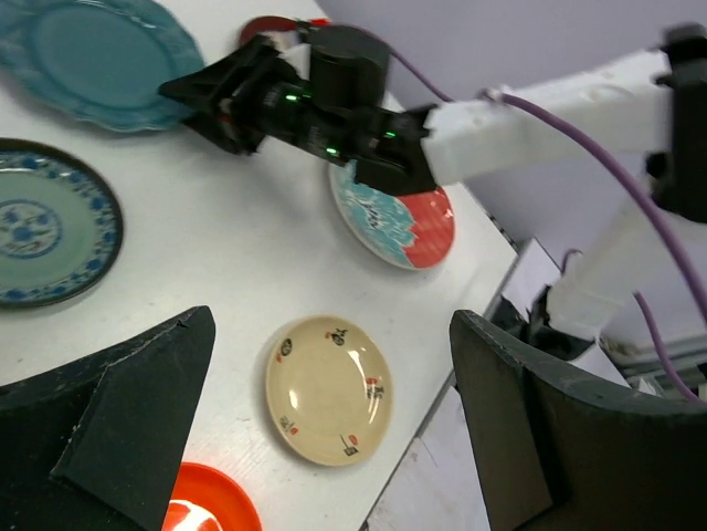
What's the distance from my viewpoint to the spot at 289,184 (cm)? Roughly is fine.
The spot at 289,184 sits about 54 cm away.

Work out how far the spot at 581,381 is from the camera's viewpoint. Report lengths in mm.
Approximately 83 mm.

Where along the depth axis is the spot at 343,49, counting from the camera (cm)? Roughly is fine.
Estimated at 36 cm.

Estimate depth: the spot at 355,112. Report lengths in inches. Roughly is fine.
I'd say 16 in.

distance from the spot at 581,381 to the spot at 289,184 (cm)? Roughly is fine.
approx 48 cm

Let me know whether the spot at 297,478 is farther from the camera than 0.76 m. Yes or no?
no

